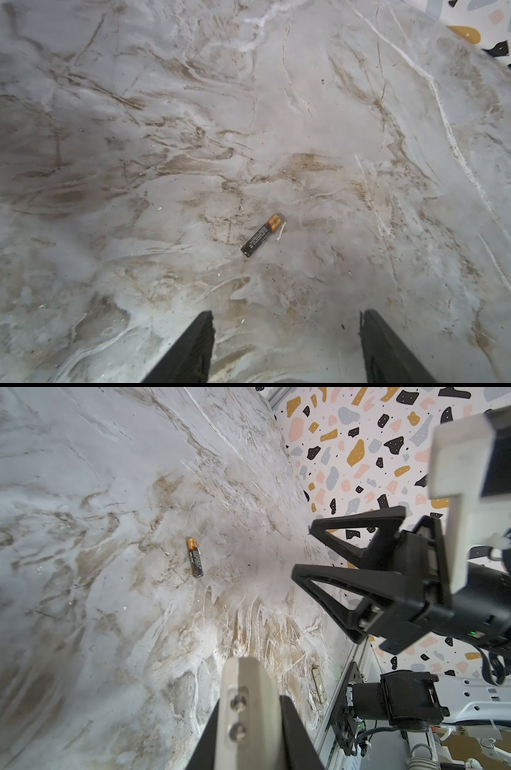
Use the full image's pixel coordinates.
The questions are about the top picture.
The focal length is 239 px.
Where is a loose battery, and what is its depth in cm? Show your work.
Position in the image: (264, 234)
Edges: (244, 253), (280, 216)
Span in the image = √((280 - 244)² + (253 - 216)²) = 52 px
True span ≈ 4.3 cm
Depth = focal length · true span / span in the image = 239 · 4.3 / 52 = 19.8 cm
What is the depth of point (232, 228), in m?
0.218
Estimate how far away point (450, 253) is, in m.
0.251
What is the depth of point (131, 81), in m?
0.247
